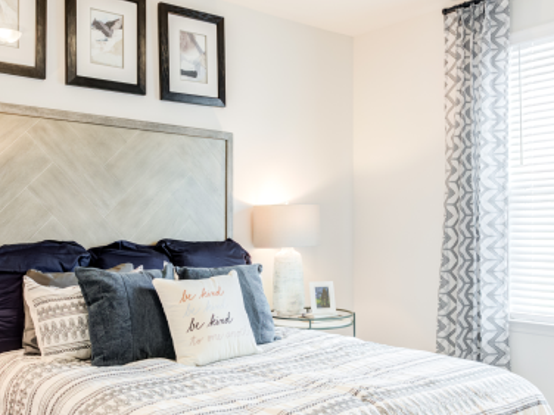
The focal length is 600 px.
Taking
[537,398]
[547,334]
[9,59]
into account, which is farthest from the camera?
[547,334]

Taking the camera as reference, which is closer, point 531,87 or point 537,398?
point 537,398

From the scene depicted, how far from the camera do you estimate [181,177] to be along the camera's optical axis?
3660mm

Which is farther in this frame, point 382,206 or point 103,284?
point 382,206

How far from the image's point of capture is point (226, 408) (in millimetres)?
1782

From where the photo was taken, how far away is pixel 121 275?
2.58m

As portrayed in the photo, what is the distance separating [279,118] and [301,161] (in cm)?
36

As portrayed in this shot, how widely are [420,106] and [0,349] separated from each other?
316 cm

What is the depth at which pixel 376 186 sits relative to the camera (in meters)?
4.66

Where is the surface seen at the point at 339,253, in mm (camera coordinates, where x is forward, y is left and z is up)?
(4692, -474, -367)

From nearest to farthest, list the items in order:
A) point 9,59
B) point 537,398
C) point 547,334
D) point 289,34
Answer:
point 537,398, point 9,59, point 547,334, point 289,34

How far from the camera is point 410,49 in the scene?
4466 millimetres

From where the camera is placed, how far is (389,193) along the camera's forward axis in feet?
14.9

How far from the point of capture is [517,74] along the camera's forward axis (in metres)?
3.90

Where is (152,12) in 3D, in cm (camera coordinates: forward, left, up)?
(361, 75, 116)

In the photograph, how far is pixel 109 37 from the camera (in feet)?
11.1

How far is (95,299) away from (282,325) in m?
1.44

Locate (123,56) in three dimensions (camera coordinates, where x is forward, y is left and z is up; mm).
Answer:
(3421, 884, 854)

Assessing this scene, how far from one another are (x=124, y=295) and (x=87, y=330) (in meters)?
0.22

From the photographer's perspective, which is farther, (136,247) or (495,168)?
(495,168)

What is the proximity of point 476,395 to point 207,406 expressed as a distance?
95 centimetres

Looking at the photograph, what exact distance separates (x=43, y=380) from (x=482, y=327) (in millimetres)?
2735

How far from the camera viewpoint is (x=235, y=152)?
405 centimetres
